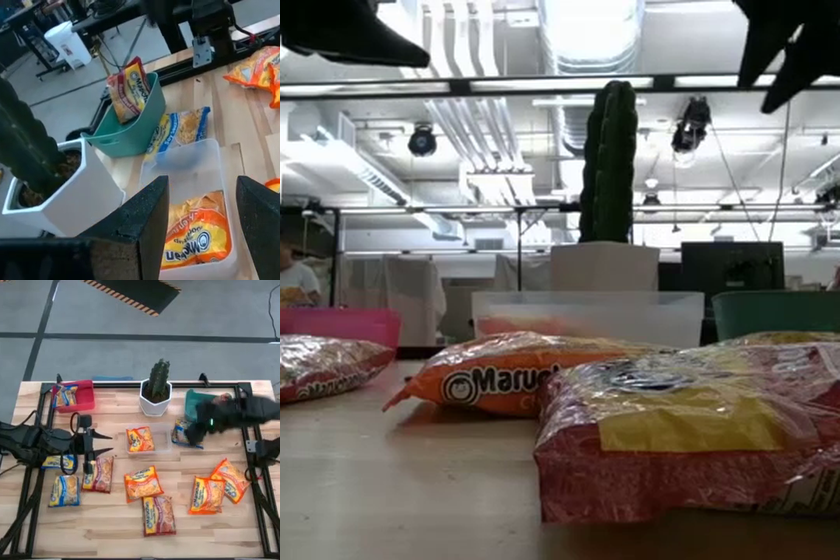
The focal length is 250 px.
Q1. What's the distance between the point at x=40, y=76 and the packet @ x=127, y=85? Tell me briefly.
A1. Roughly 4865 millimetres in a straight line.

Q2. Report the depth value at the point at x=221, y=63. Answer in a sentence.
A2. It's about 619 millimetres away.

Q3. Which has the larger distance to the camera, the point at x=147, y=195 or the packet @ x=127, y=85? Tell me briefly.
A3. The packet @ x=127, y=85.

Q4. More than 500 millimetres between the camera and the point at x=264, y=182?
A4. no

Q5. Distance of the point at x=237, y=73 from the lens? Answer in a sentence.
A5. That's 525 millimetres.

